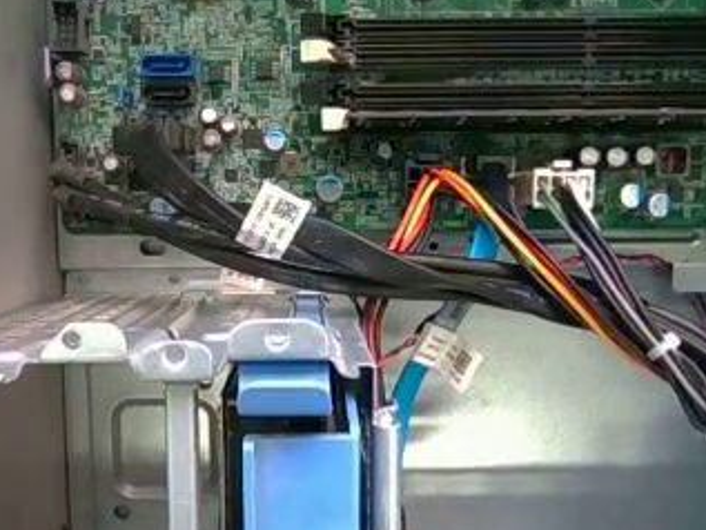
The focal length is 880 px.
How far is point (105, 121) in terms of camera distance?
0.935 ft

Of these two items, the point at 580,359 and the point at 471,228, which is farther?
the point at 580,359

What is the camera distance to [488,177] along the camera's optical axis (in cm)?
26.3

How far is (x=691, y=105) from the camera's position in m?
0.288

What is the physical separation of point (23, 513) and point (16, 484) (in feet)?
0.037

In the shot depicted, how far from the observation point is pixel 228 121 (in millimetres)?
281

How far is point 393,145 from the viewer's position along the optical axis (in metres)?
0.291

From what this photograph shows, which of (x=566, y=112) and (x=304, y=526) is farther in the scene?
(x=566, y=112)

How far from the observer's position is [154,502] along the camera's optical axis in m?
0.309

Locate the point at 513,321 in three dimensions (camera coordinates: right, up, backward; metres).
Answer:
(0.057, -0.021, -0.318)

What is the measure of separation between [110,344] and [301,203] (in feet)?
0.256

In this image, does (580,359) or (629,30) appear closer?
(629,30)

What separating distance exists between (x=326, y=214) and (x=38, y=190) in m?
0.092

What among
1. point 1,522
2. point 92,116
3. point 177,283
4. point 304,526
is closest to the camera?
point 304,526

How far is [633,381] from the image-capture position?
32.2 centimetres

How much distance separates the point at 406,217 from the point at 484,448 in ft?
0.353

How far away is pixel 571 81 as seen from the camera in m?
0.287

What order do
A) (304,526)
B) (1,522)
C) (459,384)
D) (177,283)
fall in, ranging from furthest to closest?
(177,283) > (459,384) > (1,522) > (304,526)

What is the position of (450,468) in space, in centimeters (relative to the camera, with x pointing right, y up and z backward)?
(3.5, -7.4, -31.9)

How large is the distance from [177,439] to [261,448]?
0.053 ft

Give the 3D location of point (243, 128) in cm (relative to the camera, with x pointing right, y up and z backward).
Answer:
(-3.6, 4.4, -28.8)

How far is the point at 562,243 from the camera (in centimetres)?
29.9

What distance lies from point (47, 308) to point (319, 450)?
130 millimetres
